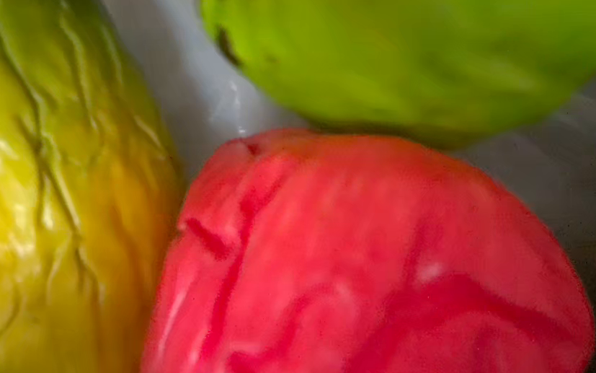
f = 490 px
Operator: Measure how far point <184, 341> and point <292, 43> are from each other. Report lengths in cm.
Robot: 4.5
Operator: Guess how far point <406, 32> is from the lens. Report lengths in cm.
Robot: 7.0
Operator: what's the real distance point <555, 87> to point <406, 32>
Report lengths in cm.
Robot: 2.4
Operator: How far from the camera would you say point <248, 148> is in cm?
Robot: 7.7
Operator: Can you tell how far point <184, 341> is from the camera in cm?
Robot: 7.0
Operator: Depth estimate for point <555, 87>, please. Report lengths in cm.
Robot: 7.6
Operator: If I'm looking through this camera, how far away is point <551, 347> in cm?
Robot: 7.1
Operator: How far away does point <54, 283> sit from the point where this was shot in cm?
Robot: 8.2
